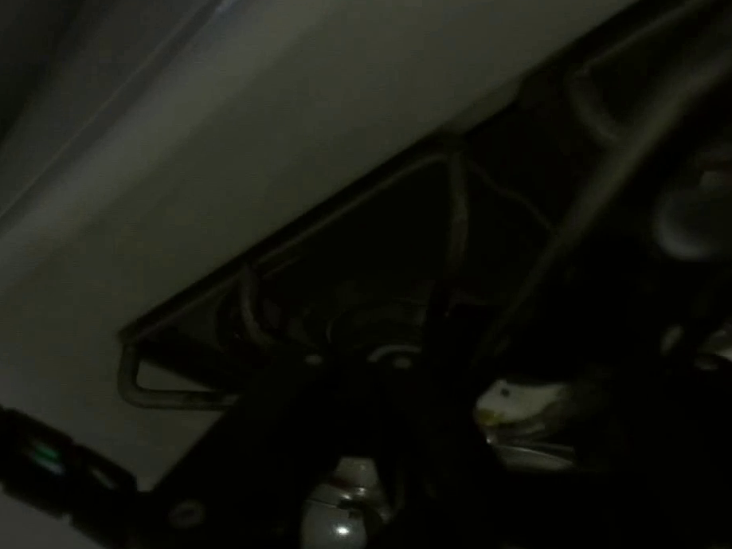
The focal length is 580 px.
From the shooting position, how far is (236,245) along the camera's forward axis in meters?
0.240

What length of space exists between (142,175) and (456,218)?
0.106m

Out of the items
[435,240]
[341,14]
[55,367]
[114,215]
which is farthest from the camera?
[55,367]

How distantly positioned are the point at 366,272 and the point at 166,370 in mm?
133

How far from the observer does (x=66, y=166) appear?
8.21 inches

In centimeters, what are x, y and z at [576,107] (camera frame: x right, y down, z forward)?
(6.1, -4.9, 16.9)

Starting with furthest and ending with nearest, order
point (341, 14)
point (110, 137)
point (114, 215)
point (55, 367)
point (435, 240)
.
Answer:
point (55, 367) → point (435, 240) → point (114, 215) → point (110, 137) → point (341, 14)

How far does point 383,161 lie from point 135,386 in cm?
17.3

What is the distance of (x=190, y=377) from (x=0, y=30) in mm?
562

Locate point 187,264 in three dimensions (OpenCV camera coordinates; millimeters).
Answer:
(-76, -4, 249)

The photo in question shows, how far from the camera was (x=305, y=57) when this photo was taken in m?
0.166

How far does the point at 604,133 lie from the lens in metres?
0.161

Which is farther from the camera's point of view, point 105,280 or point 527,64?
point 105,280

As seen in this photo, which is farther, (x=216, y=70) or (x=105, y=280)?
(x=105, y=280)

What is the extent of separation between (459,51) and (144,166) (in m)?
0.108

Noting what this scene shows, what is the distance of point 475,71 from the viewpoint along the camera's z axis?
17.6cm

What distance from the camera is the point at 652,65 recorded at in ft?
0.569

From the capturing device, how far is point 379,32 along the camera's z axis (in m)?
0.162

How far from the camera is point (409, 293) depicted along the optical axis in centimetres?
27.1

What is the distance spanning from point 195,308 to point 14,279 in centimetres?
7.5

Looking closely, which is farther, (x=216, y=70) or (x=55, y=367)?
(x=55, y=367)

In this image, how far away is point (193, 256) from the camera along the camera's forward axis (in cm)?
24.4

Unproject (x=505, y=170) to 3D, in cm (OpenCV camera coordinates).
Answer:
(5.0, -3.8, 21.1)
